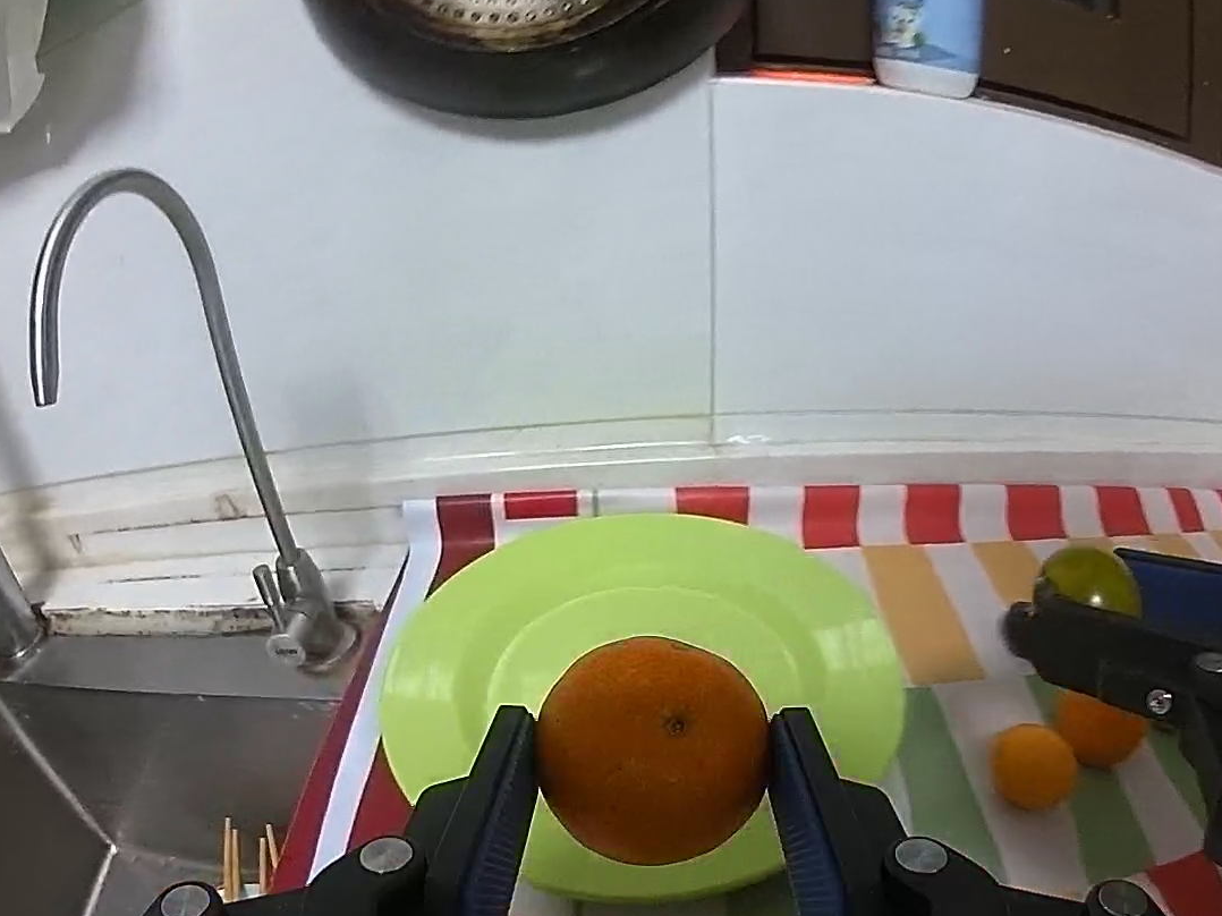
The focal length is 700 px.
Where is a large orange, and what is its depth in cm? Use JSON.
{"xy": [650, 737], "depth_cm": 10.4}
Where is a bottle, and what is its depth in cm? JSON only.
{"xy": [933, 10], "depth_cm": 25.7}
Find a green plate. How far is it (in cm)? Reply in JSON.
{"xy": [499, 635], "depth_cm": 31.6}
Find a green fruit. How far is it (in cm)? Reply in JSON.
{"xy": [1103, 583], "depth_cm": 12.8}
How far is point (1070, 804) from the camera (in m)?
0.231
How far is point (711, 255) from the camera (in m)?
0.331
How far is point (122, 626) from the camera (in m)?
0.355
